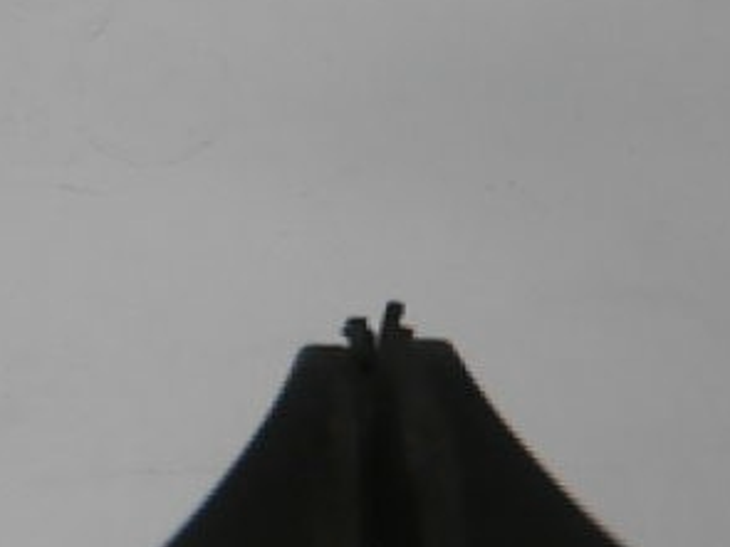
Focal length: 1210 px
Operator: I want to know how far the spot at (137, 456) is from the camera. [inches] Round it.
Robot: Looking through the camera, the spot at (137, 456) is about 13 in away.
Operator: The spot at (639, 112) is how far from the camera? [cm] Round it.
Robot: The spot at (639, 112) sits 39 cm from the camera.
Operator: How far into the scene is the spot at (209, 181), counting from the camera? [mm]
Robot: Looking through the camera, the spot at (209, 181) is about 368 mm away.
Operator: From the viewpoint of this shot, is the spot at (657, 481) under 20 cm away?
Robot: no
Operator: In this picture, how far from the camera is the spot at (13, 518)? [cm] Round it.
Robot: The range from the camera to the spot at (13, 518) is 32 cm.
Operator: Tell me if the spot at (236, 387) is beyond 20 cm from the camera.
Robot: yes
